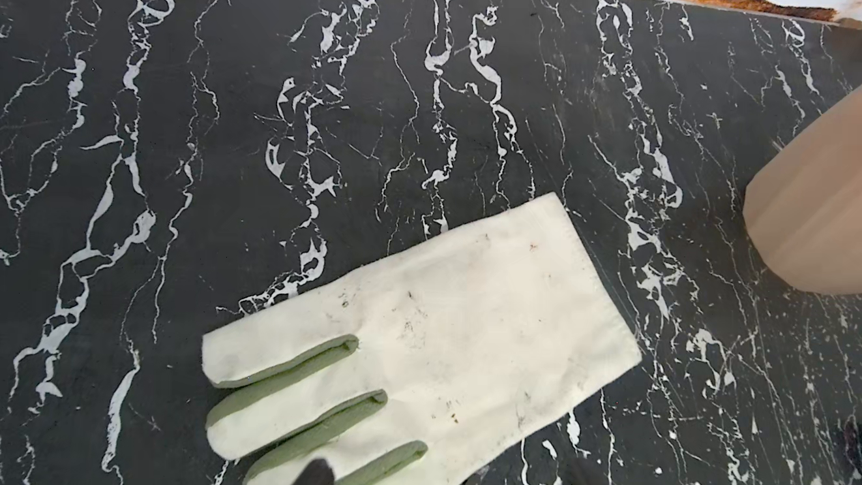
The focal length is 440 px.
1. Taking error as where the robot ended minus where it should be, in image x increasing rightward: if it should be at the flowerpot seen at (843, 219) but ended at the glove seen at (435, 340), is the error negative or positive?
Negative.
2. Which edge should a side-to-side scan start from, left or right, if the flowerpot seen at (843, 219) is meant to come ahead of the glove seen at (435, 340)?
Right.
